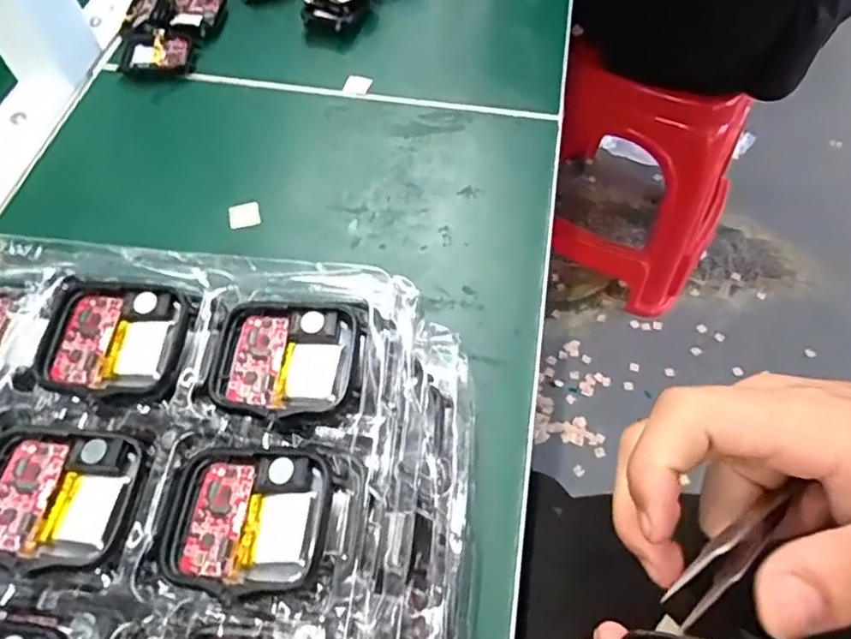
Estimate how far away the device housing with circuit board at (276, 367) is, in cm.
19.2
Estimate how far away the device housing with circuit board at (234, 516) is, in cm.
16.8
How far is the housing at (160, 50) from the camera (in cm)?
40.2
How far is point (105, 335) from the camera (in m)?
0.19
